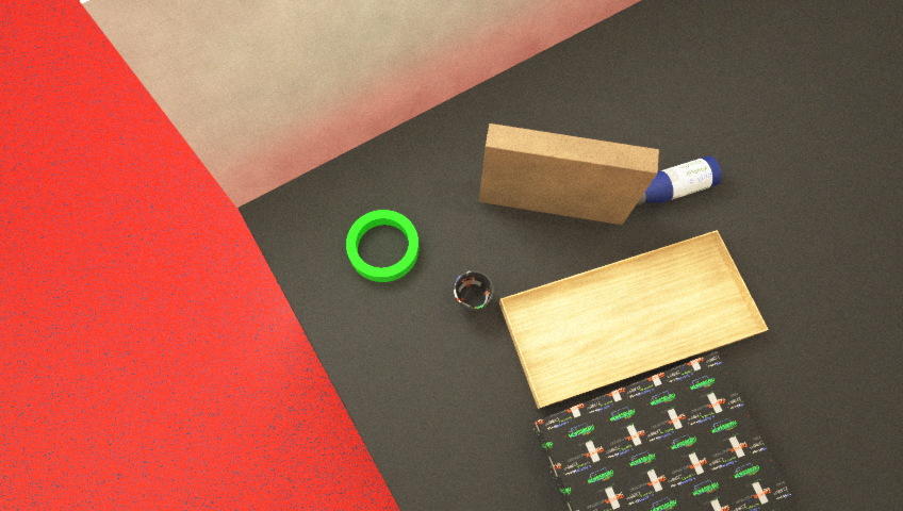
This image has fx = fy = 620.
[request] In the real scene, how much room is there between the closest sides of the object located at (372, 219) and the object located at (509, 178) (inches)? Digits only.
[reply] 4.2
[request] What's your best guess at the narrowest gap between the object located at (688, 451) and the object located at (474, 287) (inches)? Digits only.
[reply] 6.4
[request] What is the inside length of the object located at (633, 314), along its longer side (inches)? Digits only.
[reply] 13.0
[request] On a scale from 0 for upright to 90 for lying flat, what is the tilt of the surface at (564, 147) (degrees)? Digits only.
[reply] 90
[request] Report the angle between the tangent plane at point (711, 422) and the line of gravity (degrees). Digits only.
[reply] 90
